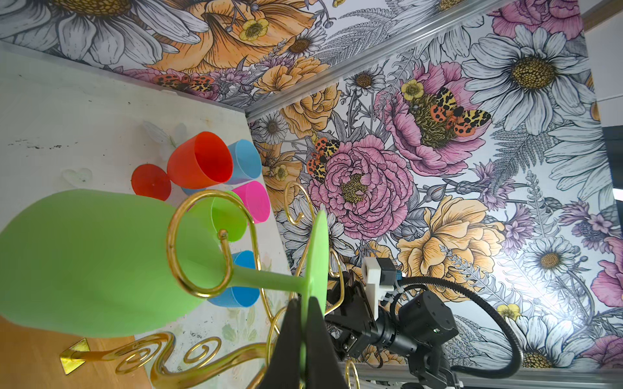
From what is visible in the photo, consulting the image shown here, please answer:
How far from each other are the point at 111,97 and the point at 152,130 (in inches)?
3.17

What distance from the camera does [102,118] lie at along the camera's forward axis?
376 millimetres

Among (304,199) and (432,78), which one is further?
(304,199)

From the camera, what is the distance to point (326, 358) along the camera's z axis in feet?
0.207

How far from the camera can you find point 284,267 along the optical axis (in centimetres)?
79.2

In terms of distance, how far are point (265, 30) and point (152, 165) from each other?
1.131 feet

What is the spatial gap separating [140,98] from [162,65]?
7.8 cm

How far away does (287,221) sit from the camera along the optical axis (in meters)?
0.891

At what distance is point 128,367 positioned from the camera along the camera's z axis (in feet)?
1.030

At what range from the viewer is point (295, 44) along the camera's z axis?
1.766 ft

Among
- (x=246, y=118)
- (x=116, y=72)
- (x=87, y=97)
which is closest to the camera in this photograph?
(x=87, y=97)

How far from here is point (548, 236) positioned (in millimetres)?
620

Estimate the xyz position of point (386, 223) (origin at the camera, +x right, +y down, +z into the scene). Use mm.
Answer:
(287, 116, 763)

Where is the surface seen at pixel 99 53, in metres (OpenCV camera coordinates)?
(-0.352, -0.215, 0.376)

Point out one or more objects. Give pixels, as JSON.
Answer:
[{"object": "green wine glass", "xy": [84, 262]}]

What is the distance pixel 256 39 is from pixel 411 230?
690 millimetres

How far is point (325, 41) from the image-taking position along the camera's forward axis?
1.845ft

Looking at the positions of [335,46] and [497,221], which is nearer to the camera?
[335,46]
